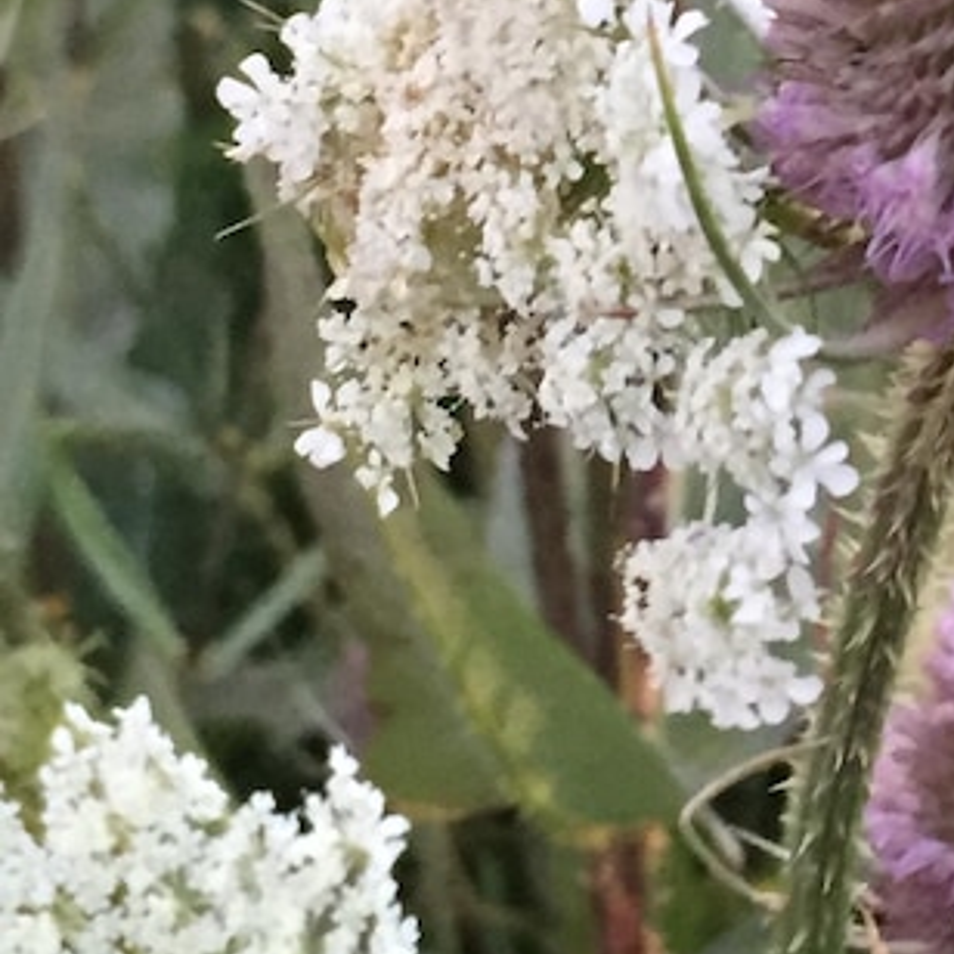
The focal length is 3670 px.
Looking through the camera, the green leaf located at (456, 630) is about 321 mm away.
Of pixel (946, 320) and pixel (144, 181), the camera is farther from pixel (144, 181).
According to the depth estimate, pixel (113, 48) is 468 mm from the camera.
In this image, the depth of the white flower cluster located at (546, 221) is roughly 244 mm.
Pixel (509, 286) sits 242 mm from the camera.
